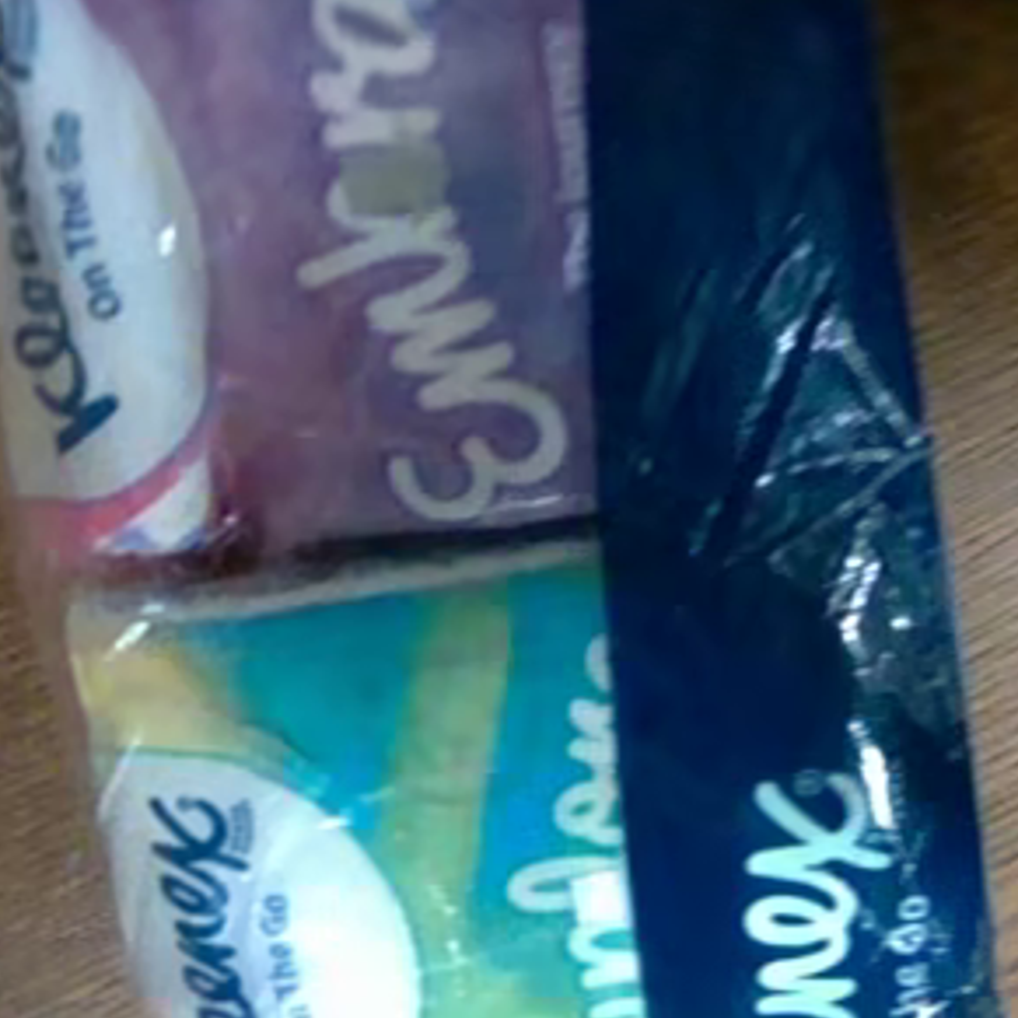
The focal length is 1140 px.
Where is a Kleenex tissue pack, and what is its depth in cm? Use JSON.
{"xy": [397, 155], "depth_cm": 7.3}
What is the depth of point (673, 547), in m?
0.081
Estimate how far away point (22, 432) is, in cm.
8.1
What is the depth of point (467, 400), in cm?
7.7
